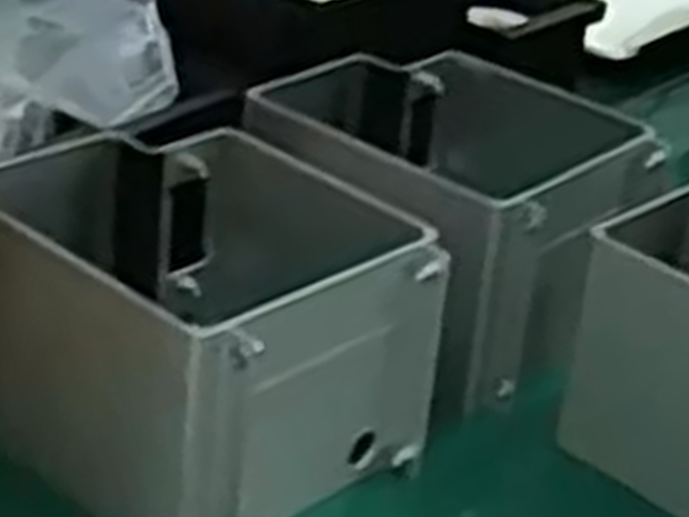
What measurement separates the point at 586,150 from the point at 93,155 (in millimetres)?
242

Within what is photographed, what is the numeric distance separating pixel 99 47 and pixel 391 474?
267mm

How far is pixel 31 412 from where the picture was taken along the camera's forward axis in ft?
2.083

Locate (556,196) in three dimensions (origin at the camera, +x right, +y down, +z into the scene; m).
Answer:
(0.097, -0.028, 0.748)

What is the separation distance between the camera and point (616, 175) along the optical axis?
29.28 inches

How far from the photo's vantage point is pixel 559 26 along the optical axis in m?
0.980

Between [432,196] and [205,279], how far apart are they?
11.2 centimetres

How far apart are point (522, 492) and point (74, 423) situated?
0.183m

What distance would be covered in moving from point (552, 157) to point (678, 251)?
104mm

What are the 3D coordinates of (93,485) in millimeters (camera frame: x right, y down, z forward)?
(-93, 84, 622)

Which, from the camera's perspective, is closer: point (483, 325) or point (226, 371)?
point (226, 371)

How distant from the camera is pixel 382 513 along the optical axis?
65.2 cm

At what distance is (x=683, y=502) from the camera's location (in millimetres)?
665

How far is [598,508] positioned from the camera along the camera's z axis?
665mm

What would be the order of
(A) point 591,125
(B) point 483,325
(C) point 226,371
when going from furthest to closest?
(A) point 591,125 → (B) point 483,325 → (C) point 226,371

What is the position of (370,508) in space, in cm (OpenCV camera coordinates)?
(1.1, 9.9, 65.4)

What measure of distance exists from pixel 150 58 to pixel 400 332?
248mm

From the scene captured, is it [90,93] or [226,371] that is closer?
[226,371]

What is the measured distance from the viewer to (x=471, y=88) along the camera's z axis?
32.12 inches

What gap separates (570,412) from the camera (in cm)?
69.3

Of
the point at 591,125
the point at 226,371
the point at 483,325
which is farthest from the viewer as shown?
the point at 591,125

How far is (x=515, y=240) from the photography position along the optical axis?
0.683 meters
